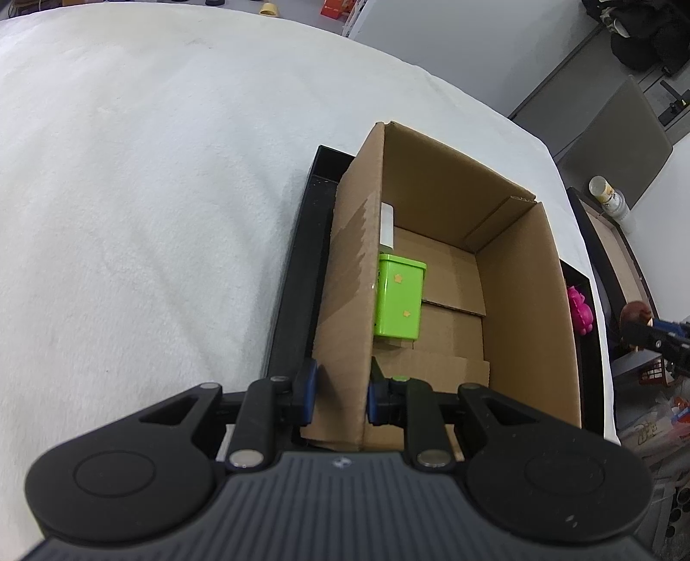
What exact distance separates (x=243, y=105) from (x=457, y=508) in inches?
14.78

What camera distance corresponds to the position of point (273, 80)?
0.339 m

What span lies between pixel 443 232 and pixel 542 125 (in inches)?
57.52

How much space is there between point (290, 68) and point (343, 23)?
5.930 ft

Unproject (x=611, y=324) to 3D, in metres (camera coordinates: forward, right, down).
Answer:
(0.480, 0.550, 0.071)

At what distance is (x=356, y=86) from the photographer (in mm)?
397

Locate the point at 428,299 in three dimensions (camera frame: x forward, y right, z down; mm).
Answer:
(267, 74, 9)

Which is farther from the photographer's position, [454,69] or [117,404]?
[454,69]

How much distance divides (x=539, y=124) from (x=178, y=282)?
5.550 ft

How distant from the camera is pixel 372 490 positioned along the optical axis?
4.9 centimetres

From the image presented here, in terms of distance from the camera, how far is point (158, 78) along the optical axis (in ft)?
0.907

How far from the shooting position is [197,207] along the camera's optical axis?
9.19 inches

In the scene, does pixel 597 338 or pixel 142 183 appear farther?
pixel 597 338

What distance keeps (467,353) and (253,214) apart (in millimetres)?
218

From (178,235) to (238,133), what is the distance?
5.20 inches

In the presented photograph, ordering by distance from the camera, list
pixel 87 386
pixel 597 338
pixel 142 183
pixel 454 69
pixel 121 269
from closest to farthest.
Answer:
pixel 87 386
pixel 121 269
pixel 142 183
pixel 597 338
pixel 454 69

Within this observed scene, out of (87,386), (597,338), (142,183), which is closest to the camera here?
(87,386)

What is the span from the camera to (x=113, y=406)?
159 mm

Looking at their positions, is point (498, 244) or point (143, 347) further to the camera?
point (498, 244)

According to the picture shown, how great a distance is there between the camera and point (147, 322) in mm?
188

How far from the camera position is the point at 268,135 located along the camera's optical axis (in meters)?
0.295

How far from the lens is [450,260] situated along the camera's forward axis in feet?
0.980

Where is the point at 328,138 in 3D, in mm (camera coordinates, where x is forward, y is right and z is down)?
(328, -14, -167)
